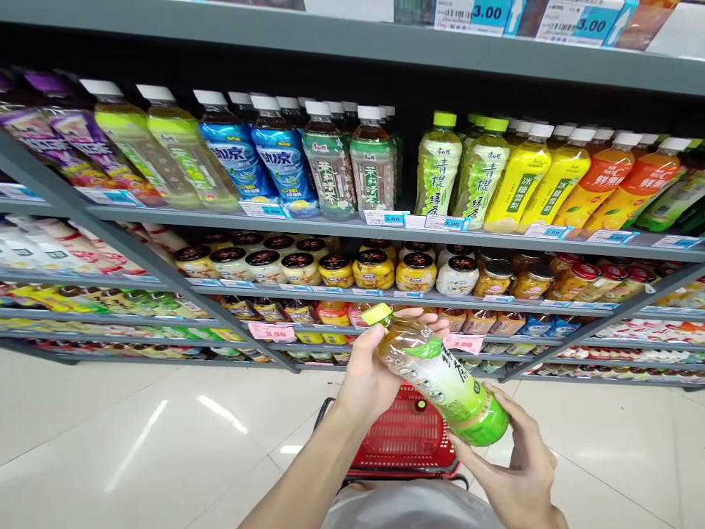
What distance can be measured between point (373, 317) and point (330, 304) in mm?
571

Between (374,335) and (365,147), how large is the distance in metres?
0.32

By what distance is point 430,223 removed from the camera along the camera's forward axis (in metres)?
0.39

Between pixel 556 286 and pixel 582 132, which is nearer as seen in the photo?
pixel 582 132

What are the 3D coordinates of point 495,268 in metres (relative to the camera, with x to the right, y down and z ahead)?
(0.332, 0.011, 0.486)

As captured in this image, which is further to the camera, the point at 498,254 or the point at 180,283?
the point at 180,283

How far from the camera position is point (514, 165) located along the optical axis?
11.14 inches

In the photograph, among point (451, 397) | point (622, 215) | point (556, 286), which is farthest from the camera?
point (556, 286)

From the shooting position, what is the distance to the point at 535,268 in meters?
0.48

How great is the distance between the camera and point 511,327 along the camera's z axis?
664 mm

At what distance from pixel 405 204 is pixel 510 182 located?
243 millimetres

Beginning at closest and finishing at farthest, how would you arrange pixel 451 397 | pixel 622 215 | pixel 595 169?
pixel 451 397 → pixel 595 169 → pixel 622 215

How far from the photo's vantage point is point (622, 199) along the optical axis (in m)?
0.27

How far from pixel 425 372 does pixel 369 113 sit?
1.378 ft

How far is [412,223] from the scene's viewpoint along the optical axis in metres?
0.40

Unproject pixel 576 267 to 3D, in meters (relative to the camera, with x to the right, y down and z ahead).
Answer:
(0.526, 0.009, 0.432)

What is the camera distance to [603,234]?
310 millimetres

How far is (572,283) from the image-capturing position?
17.88 inches

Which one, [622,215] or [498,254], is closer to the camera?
[622,215]

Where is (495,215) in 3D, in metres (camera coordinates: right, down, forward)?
(0.242, -0.115, 0.353)

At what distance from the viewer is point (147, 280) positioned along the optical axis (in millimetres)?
796

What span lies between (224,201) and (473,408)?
55.0cm

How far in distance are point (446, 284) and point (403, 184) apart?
0.33 m
